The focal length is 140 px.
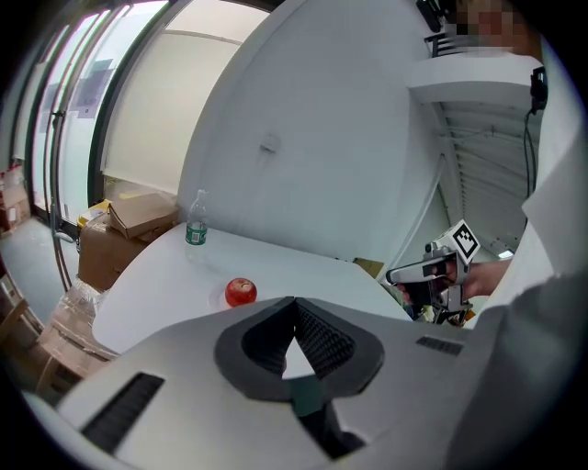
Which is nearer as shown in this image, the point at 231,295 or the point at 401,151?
the point at 231,295

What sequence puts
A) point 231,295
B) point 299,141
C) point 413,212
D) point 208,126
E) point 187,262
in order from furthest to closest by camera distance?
1. point 413,212
2. point 299,141
3. point 208,126
4. point 187,262
5. point 231,295

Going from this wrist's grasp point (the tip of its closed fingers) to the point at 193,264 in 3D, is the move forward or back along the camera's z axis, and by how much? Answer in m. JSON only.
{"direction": "forward", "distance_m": 0.253}

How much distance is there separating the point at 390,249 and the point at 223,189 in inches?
65.93

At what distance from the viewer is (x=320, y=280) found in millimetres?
572

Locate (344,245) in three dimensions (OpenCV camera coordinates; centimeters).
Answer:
(39.1, 9.3, 106.1)

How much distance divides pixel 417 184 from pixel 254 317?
1.798 metres

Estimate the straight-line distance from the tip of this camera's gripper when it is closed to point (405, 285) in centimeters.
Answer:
23.9

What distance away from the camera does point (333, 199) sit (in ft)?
2.788

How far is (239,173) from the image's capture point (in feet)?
1.995

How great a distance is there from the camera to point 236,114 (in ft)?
1.581

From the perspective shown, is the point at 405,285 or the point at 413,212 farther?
the point at 413,212

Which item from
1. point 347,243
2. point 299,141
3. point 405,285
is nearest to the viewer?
point 405,285

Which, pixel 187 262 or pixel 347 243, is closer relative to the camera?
pixel 187 262

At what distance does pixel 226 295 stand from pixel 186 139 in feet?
2.992

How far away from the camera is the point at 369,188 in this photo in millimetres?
919

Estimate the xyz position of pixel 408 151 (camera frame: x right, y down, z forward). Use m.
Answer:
(1.001, -0.732, 0.907)

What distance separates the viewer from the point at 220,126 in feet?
1.584

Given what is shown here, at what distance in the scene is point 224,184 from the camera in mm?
602

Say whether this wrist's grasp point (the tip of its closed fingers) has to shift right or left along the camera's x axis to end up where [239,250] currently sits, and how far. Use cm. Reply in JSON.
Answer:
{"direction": "left", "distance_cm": 23.5}

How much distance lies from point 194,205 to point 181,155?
644 millimetres

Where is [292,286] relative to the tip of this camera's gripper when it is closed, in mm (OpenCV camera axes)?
(-15, 135, 362)

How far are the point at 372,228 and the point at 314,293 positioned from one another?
0.909 meters

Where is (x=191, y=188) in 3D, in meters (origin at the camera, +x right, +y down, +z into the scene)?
(-0.481, -0.212, 0.544)

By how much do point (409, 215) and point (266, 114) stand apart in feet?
5.413

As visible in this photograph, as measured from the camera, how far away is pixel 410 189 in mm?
1120

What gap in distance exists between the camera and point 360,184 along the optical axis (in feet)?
2.872
